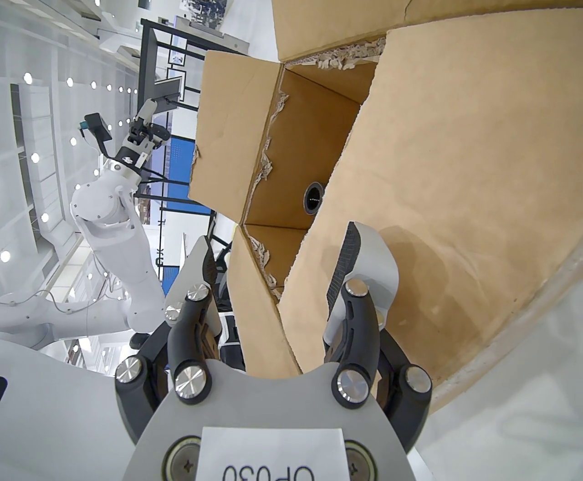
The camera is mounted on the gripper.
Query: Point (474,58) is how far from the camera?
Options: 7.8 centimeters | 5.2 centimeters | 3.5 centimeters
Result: 7.8 centimeters
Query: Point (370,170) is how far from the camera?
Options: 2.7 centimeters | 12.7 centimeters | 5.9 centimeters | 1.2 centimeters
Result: 12.7 centimeters
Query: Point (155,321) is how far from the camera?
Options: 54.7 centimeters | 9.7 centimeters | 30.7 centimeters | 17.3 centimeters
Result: 54.7 centimeters
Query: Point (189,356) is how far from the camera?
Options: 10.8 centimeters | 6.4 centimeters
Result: 6.4 centimeters
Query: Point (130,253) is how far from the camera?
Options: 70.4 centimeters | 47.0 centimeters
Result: 47.0 centimeters
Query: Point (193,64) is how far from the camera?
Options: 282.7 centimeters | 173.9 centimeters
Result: 282.7 centimeters
